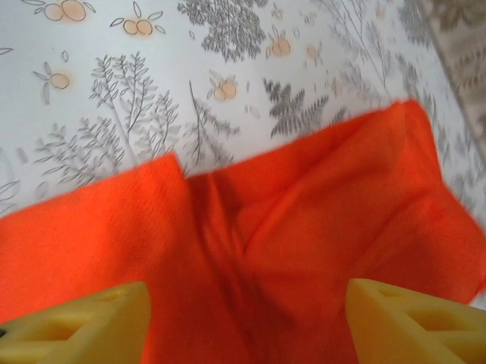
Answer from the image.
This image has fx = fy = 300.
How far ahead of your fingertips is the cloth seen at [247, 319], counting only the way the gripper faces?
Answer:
35 mm
